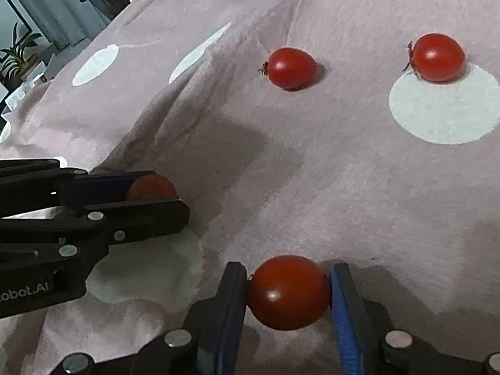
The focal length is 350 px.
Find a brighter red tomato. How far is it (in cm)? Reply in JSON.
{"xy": [288, 295], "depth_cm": 10.7}
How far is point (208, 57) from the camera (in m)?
0.218
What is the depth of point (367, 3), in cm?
23.1
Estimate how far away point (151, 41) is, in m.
0.333
